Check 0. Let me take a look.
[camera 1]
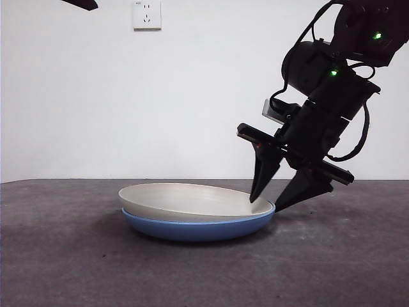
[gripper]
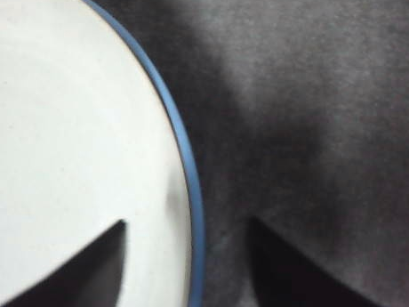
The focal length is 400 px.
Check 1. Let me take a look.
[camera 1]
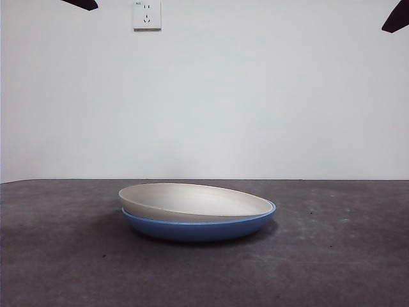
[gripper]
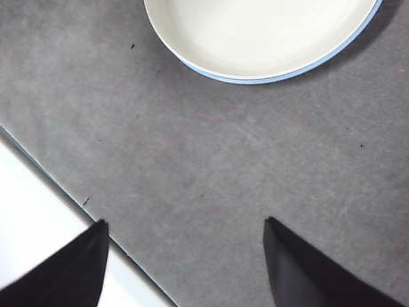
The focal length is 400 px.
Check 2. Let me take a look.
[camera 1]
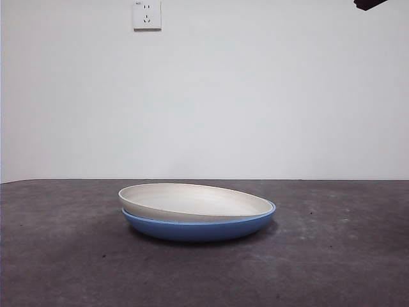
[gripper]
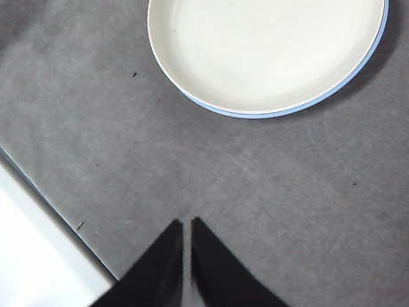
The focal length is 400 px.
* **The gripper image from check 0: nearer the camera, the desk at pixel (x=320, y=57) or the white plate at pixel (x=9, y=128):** the desk
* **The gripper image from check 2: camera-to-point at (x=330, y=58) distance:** 0.341 m
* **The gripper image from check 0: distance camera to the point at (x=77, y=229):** 0.155 m
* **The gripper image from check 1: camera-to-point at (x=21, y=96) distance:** 0.423 m
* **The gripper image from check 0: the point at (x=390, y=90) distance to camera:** 0.125 m
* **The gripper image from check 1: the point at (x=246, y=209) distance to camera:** 0.326 m
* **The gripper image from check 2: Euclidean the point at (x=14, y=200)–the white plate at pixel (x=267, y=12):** 0.309 m
